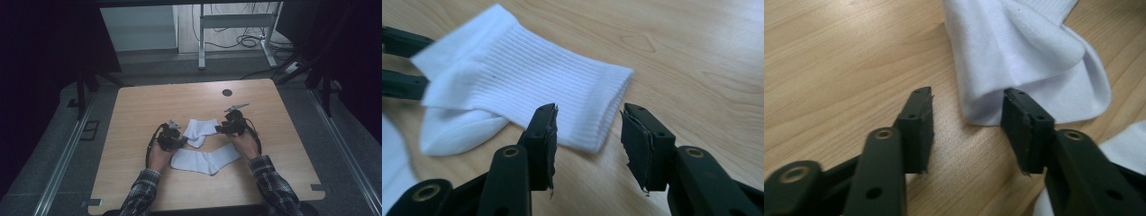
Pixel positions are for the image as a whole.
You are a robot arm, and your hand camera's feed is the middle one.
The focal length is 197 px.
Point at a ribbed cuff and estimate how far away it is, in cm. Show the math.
Position in the image: (585, 98)
Endpoints: (482, 60), (613, 113)
Size in pixels = √((613 − 482)² + (113 − 60)²) = 141 px
True size ≈ 11.1 cm
Distance = focal length × true size / size in pixels = 197 × 11.1 / 141 = 15.5 cm
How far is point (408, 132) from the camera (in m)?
0.166
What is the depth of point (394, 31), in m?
0.165
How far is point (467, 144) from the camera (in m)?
0.145
